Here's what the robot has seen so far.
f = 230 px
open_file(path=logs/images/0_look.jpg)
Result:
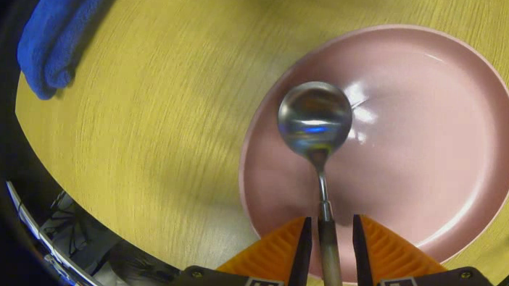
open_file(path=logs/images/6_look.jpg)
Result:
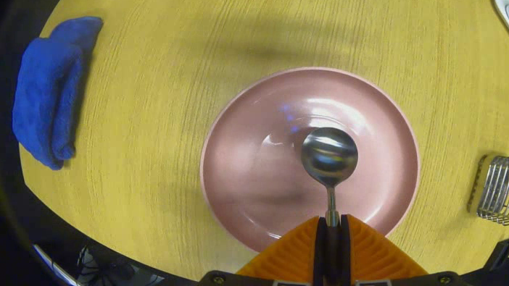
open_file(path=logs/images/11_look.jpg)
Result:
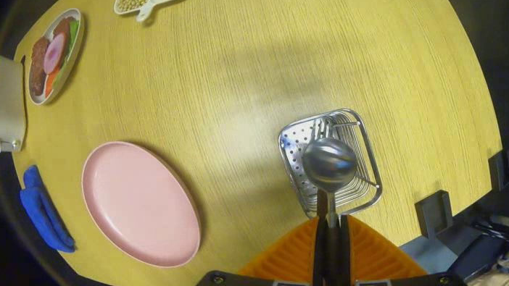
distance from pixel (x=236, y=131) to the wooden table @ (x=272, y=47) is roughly 14 cm
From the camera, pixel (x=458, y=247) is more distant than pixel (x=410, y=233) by 56 cm.
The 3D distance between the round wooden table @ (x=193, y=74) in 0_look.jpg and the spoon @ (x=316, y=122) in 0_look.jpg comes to 10 cm.
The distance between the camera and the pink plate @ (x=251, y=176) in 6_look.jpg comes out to 23 cm.
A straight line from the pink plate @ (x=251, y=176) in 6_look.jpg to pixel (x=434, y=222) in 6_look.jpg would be 24 cm long.
